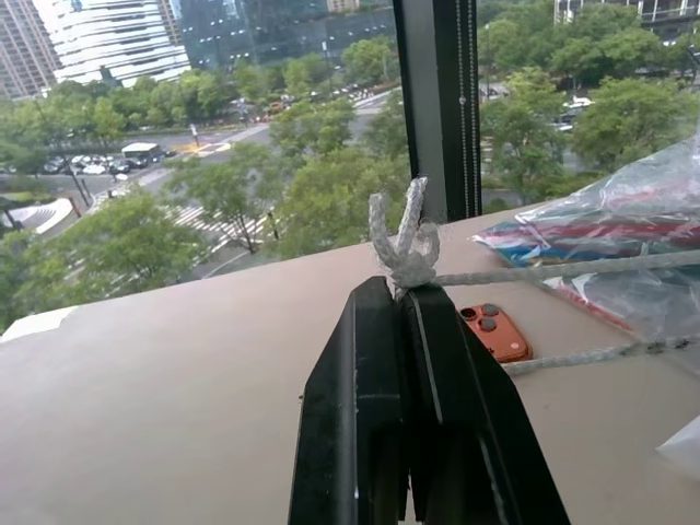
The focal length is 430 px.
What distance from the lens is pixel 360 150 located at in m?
1.098

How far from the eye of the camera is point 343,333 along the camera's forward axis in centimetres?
7.7

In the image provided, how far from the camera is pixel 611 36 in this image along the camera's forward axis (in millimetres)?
1034

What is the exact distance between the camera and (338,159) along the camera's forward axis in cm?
110.2

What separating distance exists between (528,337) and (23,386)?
50.9cm

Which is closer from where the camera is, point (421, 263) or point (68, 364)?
point (421, 263)

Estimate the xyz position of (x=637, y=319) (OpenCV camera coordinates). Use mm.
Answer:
(227, 45, 336)

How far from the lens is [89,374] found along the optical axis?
0.447 m

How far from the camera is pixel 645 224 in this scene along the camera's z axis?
1.307 ft

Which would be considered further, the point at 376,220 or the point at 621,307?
the point at 621,307

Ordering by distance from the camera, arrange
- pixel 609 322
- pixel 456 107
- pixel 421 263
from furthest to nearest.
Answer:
1. pixel 456 107
2. pixel 609 322
3. pixel 421 263

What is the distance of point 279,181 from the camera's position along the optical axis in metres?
1.109

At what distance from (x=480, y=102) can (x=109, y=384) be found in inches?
39.65

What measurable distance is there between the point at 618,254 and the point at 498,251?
0.110m

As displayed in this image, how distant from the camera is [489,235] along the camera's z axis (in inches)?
18.77

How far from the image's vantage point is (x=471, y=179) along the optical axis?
105.8 centimetres

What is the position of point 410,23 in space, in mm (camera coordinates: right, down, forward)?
(132, -524, 931)

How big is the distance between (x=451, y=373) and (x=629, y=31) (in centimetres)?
130.9

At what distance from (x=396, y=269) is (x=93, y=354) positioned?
49.8 centimetres

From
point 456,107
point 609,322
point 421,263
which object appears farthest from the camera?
point 456,107

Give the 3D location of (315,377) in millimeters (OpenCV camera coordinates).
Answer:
(-6, 19, 70)

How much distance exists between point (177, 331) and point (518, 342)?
358mm

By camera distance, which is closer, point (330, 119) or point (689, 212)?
point (689, 212)
